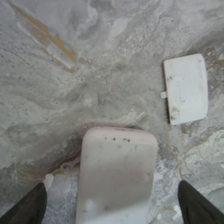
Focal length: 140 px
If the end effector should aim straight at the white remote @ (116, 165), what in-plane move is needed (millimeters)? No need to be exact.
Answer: right: 5 millimeters, then up: 17 millimeters
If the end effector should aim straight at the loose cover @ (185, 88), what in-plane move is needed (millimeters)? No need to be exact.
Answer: right: 59 millimeters, then up: 55 millimeters
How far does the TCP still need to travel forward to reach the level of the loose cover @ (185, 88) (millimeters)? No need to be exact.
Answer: around 40 millimeters
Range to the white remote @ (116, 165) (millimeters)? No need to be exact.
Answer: around 91 millimeters
